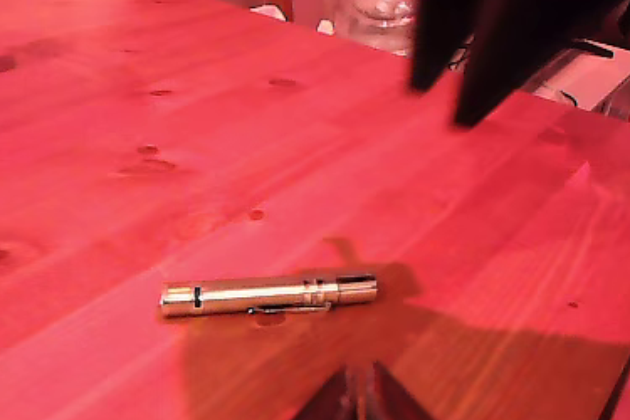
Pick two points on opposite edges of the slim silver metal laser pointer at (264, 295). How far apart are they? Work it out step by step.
Physical span: about 11.2 cm
Opposite edges: (159, 302), (379, 288)
Apparent span = sqrt((379 - 159)^2 + (302 - 288)^2) = 220 px
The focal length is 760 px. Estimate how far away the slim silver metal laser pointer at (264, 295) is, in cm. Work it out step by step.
Distance from the camera = focal length * physical span / apparent span = 760 * 11.2 / 220 = 38.7 cm
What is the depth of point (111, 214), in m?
0.459
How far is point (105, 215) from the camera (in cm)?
45.7
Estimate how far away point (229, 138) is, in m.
0.568
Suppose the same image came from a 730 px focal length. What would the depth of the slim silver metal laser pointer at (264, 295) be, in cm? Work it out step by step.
Distance from the camera = focal length * physical span / apparent span = 730 * 11.2 / 220 = 37.2 cm
